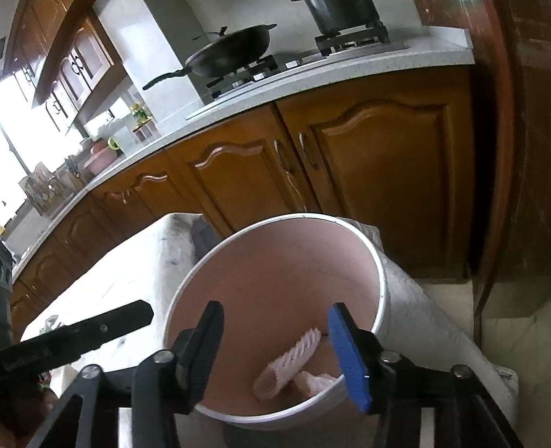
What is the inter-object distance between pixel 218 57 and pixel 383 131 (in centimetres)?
59.8

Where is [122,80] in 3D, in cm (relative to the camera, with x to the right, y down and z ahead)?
(-98.8, -96.2, 129.0)

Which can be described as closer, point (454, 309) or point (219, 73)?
point (454, 309)

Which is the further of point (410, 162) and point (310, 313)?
point (410, 162)

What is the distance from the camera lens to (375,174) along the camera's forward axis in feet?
2.009

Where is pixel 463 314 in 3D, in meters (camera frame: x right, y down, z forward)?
(0.623, 0.285, 0.649)

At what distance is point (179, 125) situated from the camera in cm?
82.2

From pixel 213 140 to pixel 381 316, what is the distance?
2.288 ft

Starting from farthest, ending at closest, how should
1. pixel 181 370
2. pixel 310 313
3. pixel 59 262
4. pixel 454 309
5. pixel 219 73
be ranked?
1. pixel 59 262
2. pixel 219 73
3. pixel 454 309
4. pixel 310 313
5. pixel 181 370

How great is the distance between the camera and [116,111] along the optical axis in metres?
1.520

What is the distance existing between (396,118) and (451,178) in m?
0.204

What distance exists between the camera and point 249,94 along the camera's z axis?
1.921 feet

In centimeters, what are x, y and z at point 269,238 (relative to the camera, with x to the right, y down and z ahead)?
(-0.7, 1.6, 28.7)

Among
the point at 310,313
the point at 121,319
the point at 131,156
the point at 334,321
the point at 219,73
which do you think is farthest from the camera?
the point at 131,156

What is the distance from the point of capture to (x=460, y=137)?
446 millimetres

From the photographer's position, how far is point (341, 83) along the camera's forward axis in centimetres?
48.6

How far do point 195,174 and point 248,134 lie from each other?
0.285 m

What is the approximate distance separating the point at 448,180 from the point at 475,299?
43.5 cm

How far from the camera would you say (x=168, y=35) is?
2.638ft

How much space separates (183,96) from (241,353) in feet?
3.514

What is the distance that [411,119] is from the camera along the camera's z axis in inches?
18.78

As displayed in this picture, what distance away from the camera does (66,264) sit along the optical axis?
113.4 centimetres

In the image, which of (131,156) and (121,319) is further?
(131,156)
